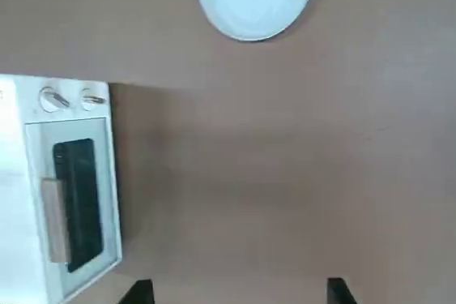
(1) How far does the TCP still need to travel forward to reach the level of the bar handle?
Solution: Roughly 30.3 cm ahead of the tips.
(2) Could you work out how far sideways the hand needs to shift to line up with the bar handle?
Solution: For the bar handle: 29.4 cm to the left.
